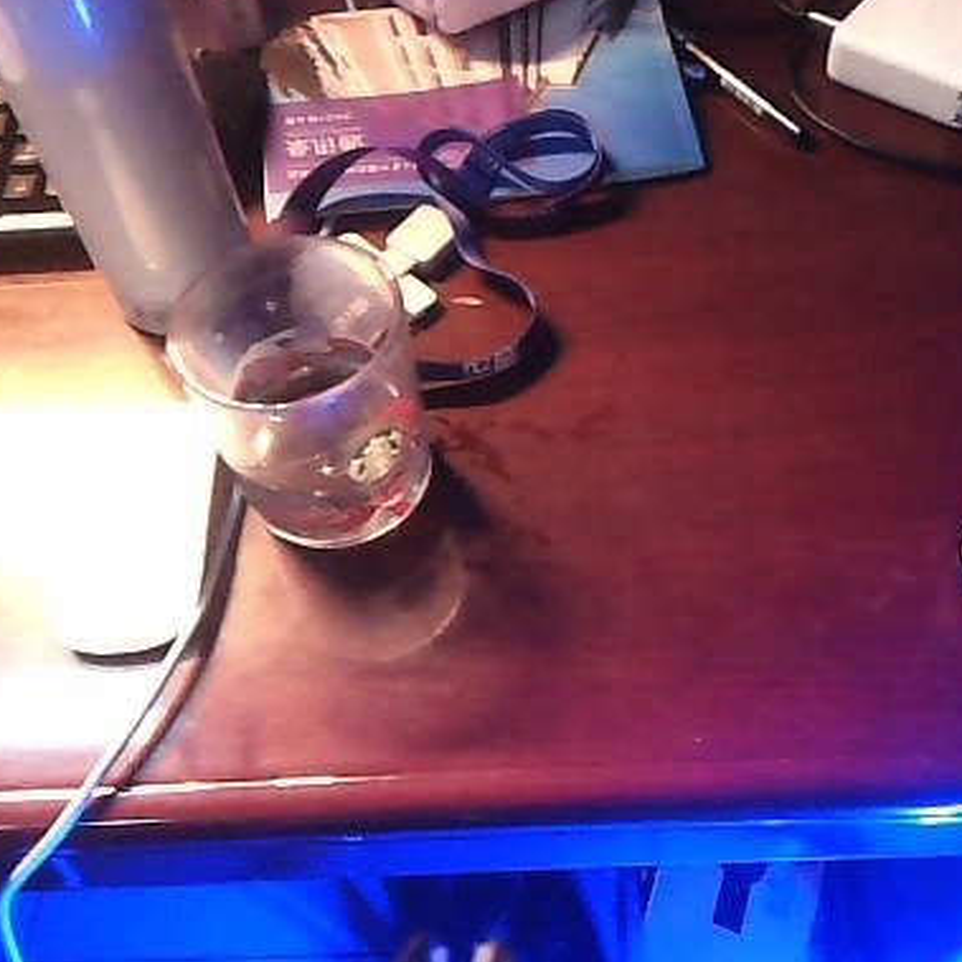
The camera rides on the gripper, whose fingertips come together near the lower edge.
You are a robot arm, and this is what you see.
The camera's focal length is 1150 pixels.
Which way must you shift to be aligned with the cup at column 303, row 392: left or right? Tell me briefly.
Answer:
I'm going with left.
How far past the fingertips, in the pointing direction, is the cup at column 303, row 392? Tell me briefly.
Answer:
Around 301 millimetres to go.
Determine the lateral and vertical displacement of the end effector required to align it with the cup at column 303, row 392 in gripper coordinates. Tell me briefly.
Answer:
Move 87 millimetres to the left and 82 millimetres down.
